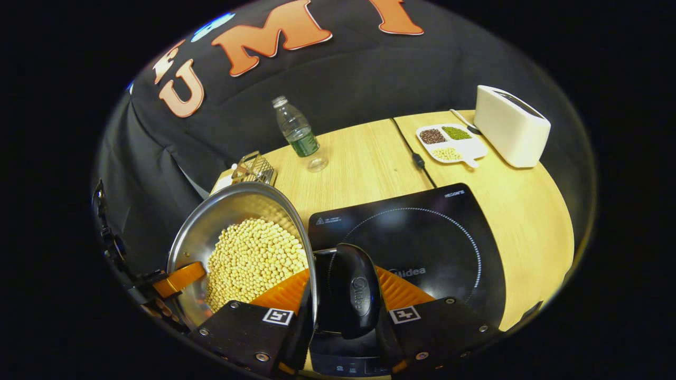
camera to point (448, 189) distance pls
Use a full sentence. The distance between the lens and point (448, 189) is 237 mm.
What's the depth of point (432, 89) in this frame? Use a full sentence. In camera coordinates, point (432, 89) has a depth of 409 mm.
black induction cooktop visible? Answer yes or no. Yes
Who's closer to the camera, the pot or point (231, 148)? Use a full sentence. Of the pot and point (231, 148), nearest the camera position is the pot.
